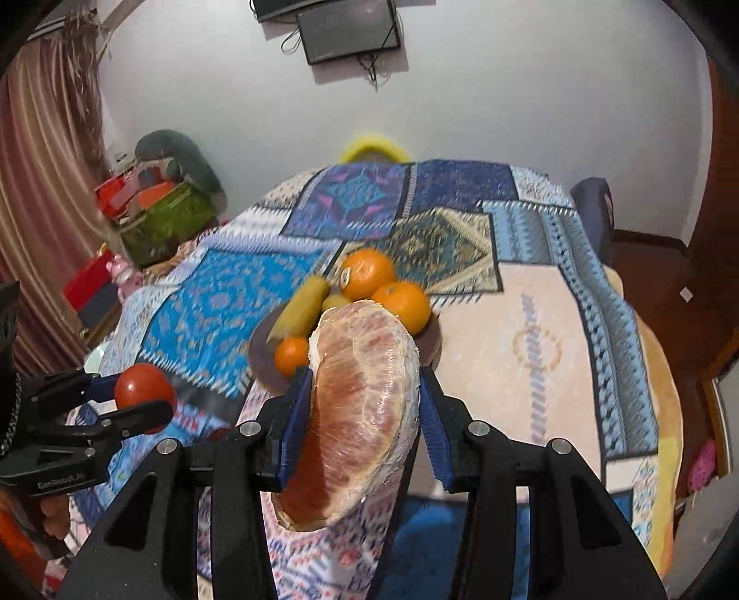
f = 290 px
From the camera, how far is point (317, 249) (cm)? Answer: Roughly 44.9 cm.
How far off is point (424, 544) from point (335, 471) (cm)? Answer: Roughly 13.6 cm in a straight line.
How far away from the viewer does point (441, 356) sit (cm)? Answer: It's about 25.7 cm away.
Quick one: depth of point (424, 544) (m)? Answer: It's about 0.146 m away.
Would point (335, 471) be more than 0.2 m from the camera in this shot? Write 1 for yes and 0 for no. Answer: 0
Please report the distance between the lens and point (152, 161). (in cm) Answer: I'd estimate 112.2 cm.
